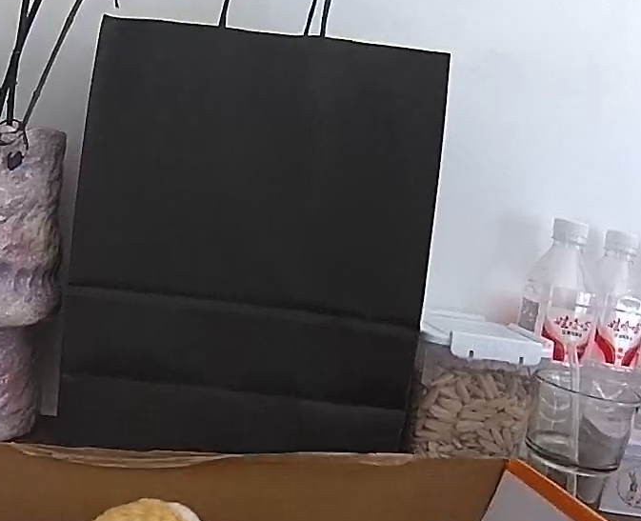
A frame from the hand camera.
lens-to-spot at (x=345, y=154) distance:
50.3cm
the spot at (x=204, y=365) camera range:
50.0cm
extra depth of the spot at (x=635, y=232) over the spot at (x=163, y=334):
17.2cm
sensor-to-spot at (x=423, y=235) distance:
50.7cm
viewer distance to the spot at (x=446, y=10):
62.0cm
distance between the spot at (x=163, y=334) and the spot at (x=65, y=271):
10.4cm
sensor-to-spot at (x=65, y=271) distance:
53.0cm
